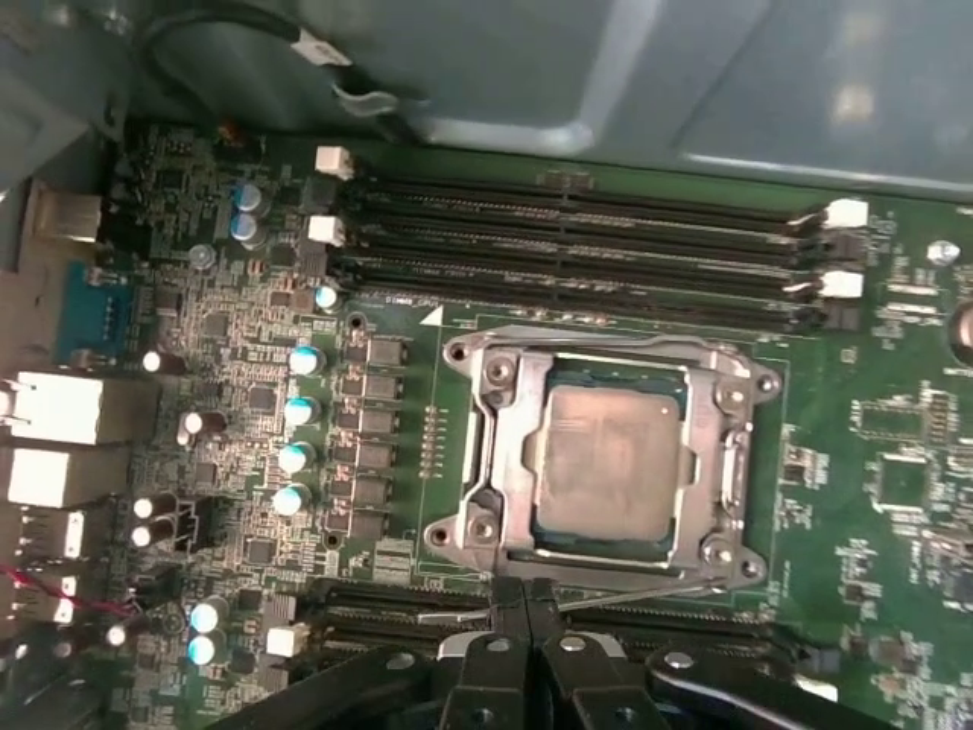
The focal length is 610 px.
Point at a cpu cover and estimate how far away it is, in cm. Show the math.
Position in the image: (502, 441)
Edge pixels: (466, 448), (745, 471)
Size in the image = √((745 - 466)² + (471 - 448)²) = 280 px
True size ≈ 8.2 cm
Depth = focal length · true size / size in the image = 610 · 8.2 / 280 = 17.9 cm
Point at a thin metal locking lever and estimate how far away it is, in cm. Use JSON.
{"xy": [614, 598], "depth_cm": 17.9}
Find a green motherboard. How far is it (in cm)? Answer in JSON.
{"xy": [899, 457], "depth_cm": 18.3}
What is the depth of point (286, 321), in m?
0.184
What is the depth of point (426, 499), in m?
0.181
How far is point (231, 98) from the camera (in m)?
0.167
